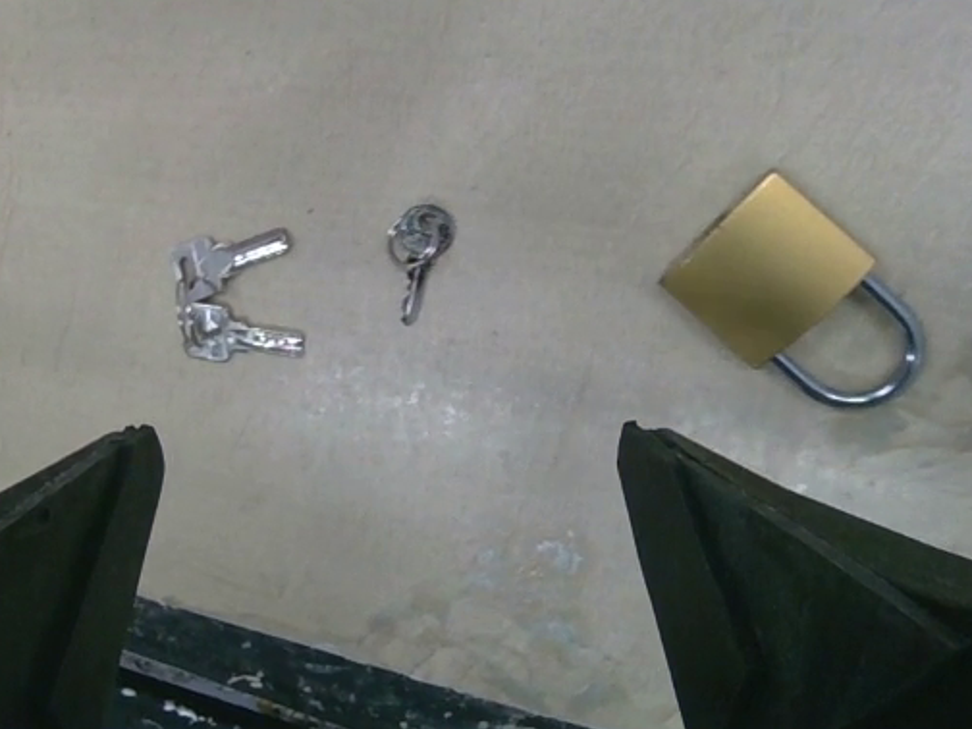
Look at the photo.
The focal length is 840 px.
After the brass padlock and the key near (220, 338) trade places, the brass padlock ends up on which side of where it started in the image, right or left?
left

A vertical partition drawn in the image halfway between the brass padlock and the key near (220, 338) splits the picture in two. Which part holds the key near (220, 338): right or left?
left

